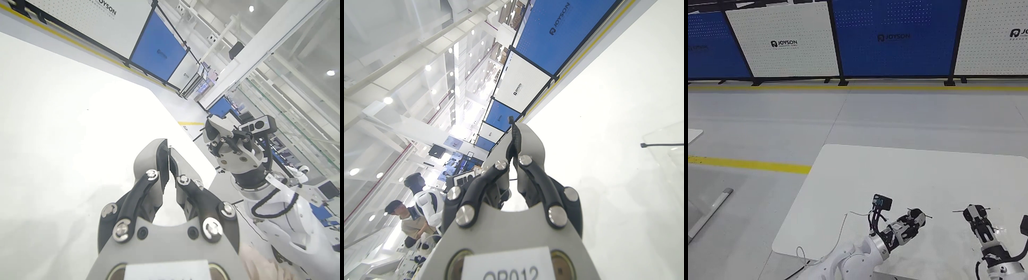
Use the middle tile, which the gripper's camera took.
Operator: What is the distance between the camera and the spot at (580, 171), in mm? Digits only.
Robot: 258
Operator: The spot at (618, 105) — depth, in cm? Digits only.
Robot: 24.8
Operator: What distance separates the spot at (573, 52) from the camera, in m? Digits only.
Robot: 2.061
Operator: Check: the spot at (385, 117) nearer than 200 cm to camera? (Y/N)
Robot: N.
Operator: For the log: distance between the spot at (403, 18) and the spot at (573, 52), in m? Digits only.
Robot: 7.351
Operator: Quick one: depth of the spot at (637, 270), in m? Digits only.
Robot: 0.129
